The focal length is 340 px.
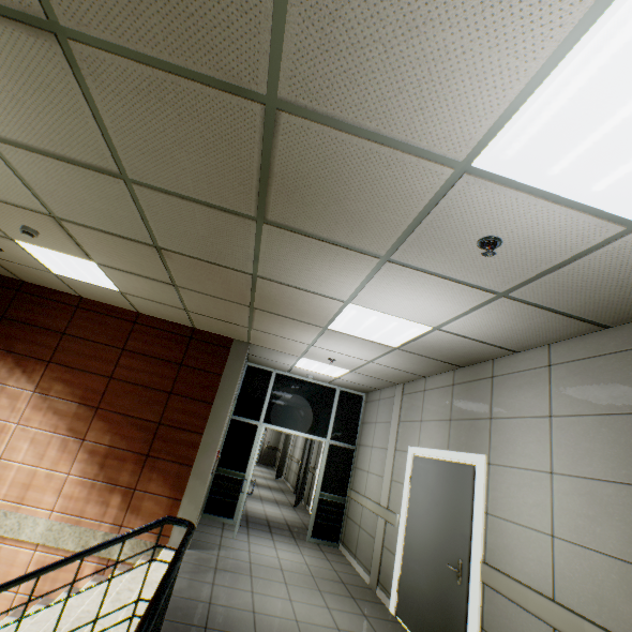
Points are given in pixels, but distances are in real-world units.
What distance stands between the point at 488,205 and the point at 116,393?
5.91 meters

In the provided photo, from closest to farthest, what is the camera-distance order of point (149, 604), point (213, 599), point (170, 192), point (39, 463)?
1. point (149, 604)
2. point (170, 192)
3. point (213, 599)
4. point (39, 463)

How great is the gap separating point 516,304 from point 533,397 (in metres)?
1.21

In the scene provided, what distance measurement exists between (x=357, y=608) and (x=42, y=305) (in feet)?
22.1

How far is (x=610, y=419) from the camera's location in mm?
2739

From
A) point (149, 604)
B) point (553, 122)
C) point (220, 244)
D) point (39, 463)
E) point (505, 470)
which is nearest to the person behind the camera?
point (553, 122)

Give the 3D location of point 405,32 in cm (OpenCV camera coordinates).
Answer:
(32, -103, 125)

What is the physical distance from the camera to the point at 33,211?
3.24 metres

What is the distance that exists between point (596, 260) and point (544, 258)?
10.7 inches

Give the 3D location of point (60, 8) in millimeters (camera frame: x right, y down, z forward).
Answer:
(-1087, -1311, 1404)

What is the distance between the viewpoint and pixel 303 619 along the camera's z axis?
13.1ft

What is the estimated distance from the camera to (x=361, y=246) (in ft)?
8.50

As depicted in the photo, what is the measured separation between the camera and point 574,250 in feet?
7.00

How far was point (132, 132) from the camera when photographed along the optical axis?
199cm

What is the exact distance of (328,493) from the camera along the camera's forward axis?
25.0 feet

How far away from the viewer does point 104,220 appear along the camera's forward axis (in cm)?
308

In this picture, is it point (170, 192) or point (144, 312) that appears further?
point (144, 312)

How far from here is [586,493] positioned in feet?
9.05

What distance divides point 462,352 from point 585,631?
249 centimetres

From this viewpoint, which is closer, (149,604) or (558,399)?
(149,604)

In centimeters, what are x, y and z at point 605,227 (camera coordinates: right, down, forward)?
(158, -48, 192)

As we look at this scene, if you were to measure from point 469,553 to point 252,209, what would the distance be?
4.10 m

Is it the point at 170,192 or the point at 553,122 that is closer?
the point at 553,122
